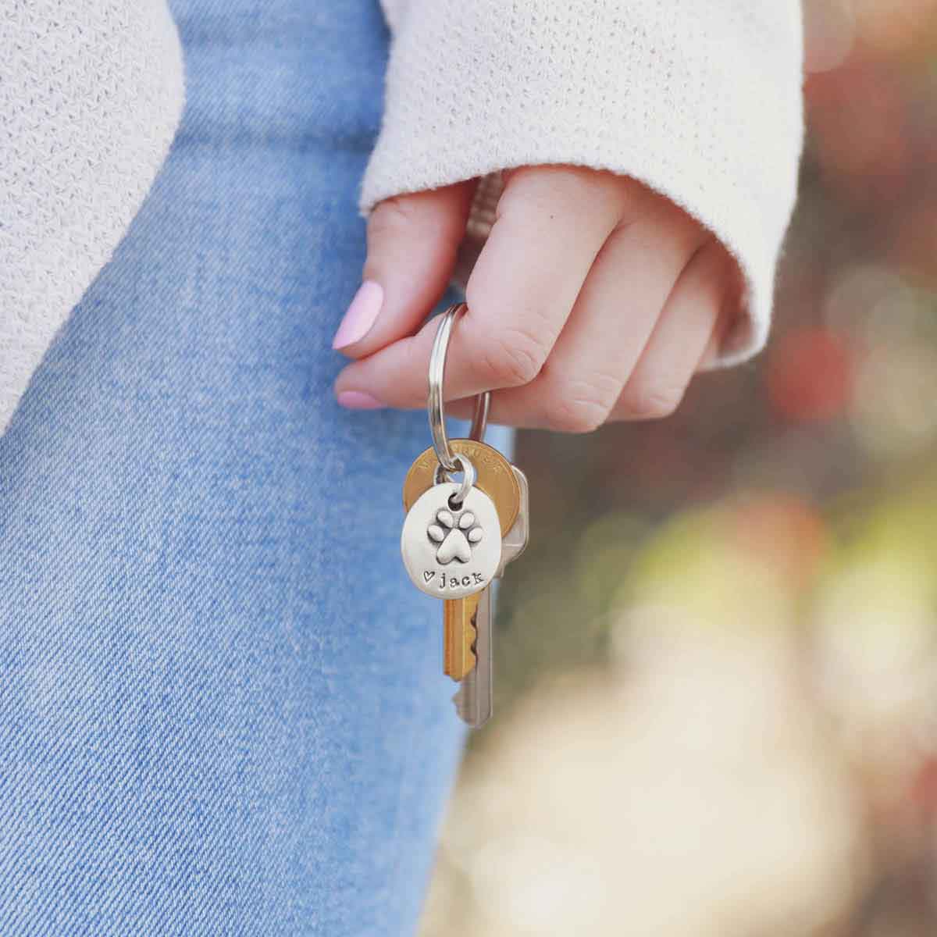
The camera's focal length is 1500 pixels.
[request] How big is the brass key @ 507,516 along its longest side (millimetres)?
[reply] around 51 mm
[request] Please check if the keychain @ 464,535's width goes beyond 60 mm.
[reply] nope
[request] Held next to each other, which is bigger, the silver key @ 482,670 or the keychain @ 464,535?
[reply] the keychain
[request] Report the point-to-point distance between the split key ring @ 436,397 and the brass key @ 507,516. (Unit: millimetres)
[reply] around 33 mm
